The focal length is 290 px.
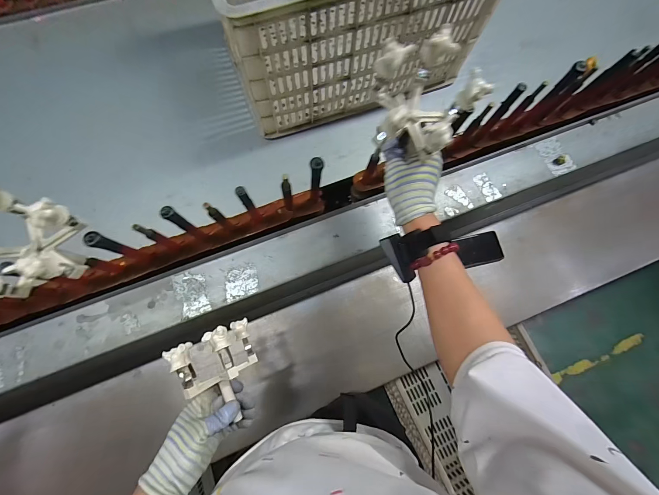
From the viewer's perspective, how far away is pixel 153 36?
0.665 metres

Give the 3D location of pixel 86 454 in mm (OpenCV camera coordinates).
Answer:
(-683, 580, 821)

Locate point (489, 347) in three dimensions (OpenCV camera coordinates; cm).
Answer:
(16.6, 10.4, 30.2)

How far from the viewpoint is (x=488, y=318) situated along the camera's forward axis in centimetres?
32.6

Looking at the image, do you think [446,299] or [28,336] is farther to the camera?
[28,336]

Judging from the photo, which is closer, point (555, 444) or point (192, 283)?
point (555, 444)

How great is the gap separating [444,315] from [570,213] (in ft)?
2.242

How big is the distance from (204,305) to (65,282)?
0.235 metres

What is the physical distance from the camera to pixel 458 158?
595 mm

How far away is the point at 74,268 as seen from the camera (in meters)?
0.344

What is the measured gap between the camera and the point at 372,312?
713 mm

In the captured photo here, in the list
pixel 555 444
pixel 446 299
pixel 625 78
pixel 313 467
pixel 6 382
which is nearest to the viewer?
pixel 555 444

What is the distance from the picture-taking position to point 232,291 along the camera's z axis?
530mm

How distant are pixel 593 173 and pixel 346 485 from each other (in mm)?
900

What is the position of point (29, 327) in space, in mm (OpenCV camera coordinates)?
(-508, 136, 494)

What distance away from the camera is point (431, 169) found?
0.372 meters

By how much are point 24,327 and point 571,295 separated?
1.201m

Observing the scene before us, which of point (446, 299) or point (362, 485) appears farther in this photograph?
point (446, 299)

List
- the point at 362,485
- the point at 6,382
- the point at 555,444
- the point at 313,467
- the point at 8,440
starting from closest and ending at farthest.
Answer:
the point at 555,444
the point at 362,485
the point at 313,467
the point at 6,382
the point at 8,440

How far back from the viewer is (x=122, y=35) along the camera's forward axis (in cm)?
65.4

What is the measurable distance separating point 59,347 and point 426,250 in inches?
24.18

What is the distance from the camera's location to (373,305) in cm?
71.2

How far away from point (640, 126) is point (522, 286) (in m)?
0.415
